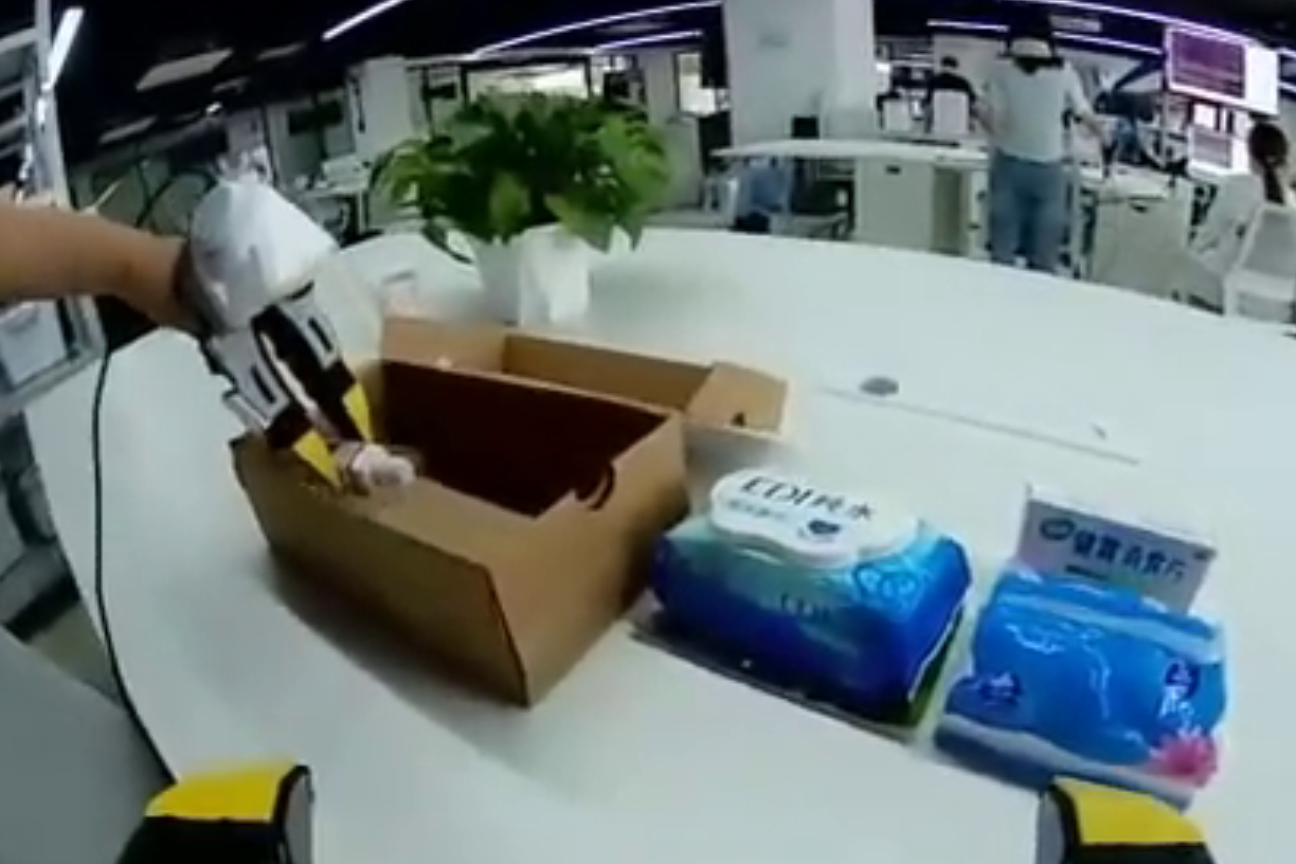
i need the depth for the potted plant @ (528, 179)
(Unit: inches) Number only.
28.1
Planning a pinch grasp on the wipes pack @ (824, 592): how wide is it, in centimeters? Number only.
9.9
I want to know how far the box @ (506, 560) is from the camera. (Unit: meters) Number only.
0.274
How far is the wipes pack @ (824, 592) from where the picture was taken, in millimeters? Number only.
289
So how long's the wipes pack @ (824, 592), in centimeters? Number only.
14.7
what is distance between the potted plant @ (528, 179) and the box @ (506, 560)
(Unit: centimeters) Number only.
58.8
